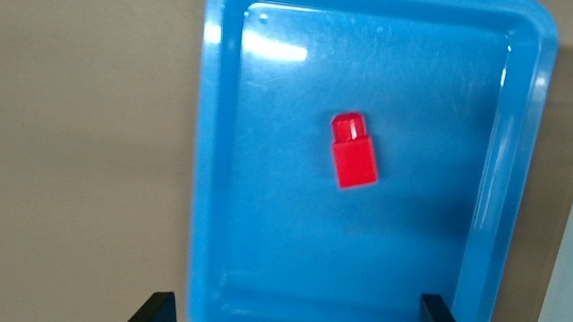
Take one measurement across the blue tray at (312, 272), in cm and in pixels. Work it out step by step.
Actual size ≈ 26.6 cm
Edge pixels: (196, 152), (521, 194)
Size in pixels = sqrt((521 - 196)^2 + (194 - 152)^2) = 328 px
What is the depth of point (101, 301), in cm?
39.7
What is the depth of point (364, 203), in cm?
36.4
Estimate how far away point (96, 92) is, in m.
0.351
